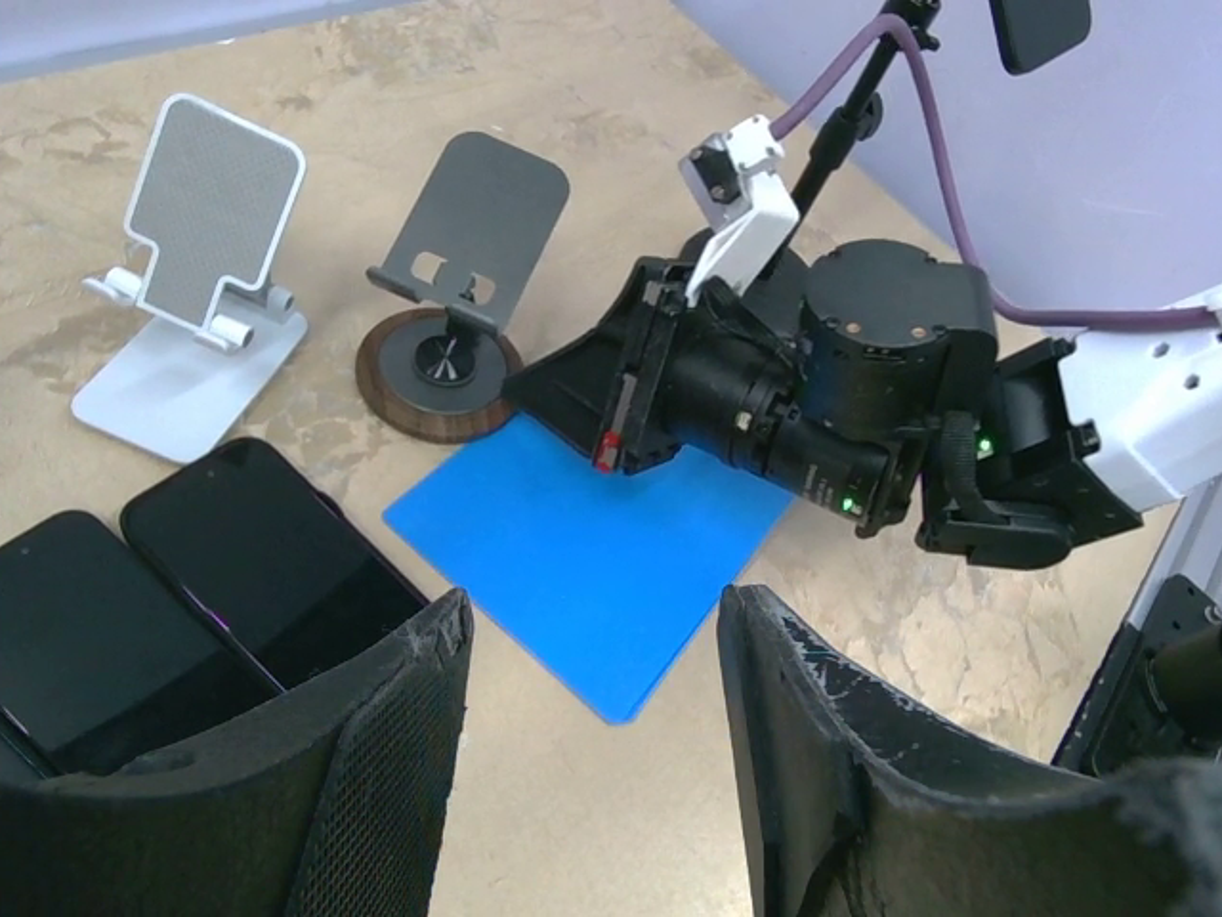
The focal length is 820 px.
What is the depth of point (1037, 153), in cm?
69.3
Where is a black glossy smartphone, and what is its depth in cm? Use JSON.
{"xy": [79, 644], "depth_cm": 33.0}
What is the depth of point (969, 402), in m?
0.308
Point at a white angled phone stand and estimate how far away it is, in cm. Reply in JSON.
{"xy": [168, 396], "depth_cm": 39.9}
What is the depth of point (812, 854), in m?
0.094
